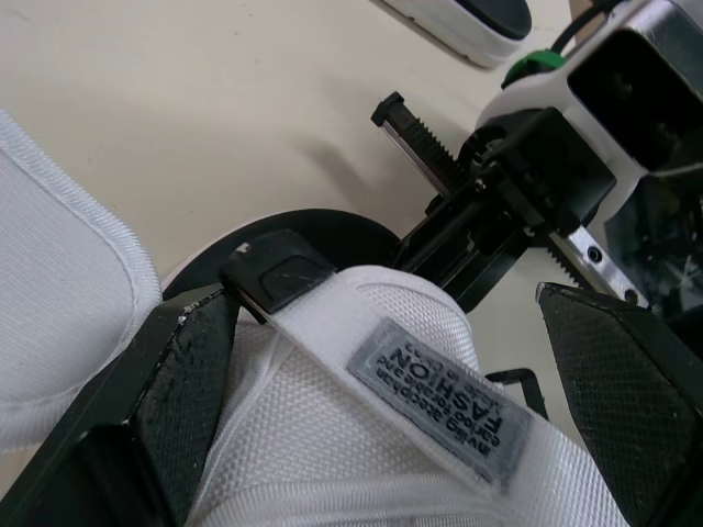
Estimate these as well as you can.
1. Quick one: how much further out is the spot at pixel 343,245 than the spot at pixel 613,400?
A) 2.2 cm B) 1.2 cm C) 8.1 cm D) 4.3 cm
C
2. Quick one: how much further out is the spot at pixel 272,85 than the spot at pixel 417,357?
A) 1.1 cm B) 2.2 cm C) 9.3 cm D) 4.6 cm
C
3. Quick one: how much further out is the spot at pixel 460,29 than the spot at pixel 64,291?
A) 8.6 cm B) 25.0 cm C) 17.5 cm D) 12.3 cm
C
